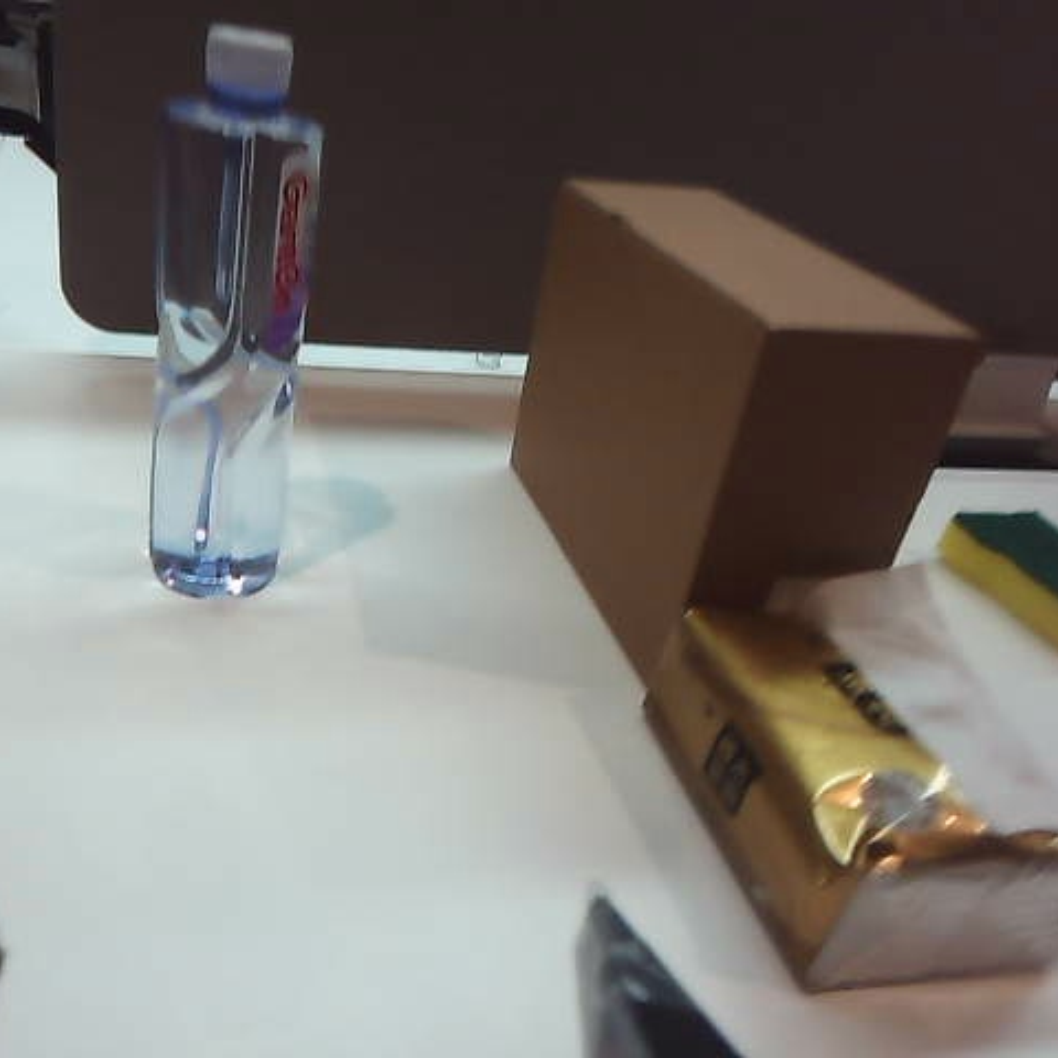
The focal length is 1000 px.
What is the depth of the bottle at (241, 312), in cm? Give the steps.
True span ≈ 6.1 cm
Edge pixels: (157, 307), (305, 316)
Span in the image = sqrt((305 - 157)^2 + (316 - 307)^2) = 148 px
Distance = focal length * true span / span in the image = 1000 * 6.1 / 148 = 41.2 cm
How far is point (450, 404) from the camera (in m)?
0.720
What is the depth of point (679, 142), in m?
0.696
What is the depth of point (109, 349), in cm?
72.1
